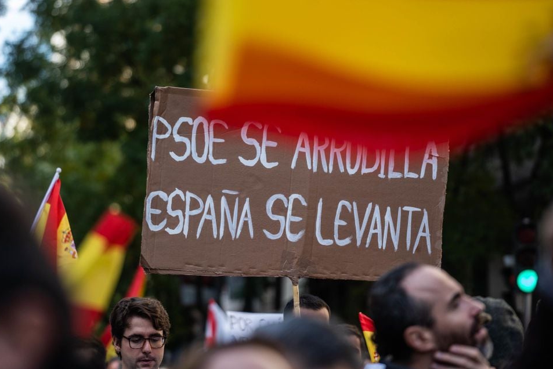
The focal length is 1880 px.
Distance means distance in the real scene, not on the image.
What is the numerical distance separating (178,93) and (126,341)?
1394 millimetres

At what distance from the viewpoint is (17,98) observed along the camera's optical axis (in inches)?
1466

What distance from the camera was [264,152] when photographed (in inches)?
408

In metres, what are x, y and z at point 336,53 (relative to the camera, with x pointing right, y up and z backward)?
(0.11, 0.23, -3.31)

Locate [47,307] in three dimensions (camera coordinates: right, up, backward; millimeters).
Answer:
(-357, -193, -2931)

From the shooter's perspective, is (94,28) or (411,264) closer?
(411,264)

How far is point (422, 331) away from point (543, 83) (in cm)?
218

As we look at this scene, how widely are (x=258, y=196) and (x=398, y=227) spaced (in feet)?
2.65

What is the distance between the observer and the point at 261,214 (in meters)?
10.2

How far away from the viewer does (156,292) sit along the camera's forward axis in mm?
37448

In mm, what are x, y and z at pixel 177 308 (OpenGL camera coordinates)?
(-2089, -2620, -39511)

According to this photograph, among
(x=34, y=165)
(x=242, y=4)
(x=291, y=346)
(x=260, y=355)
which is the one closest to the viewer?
(x=242, y=4)

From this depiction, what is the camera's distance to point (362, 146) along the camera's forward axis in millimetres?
3851

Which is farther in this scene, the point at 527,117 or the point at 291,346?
the point at 291,346

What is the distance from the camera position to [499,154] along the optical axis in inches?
1159

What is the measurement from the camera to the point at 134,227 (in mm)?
4435

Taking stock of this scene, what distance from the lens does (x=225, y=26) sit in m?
3.17

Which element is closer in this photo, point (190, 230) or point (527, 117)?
point (527, 117)

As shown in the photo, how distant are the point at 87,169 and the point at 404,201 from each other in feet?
128

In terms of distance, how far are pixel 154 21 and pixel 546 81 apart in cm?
2947

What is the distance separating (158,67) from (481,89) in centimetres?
2996

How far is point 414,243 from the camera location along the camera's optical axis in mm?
10413

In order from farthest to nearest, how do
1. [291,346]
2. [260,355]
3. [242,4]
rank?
[291,346] > [260,355] > [242,4]
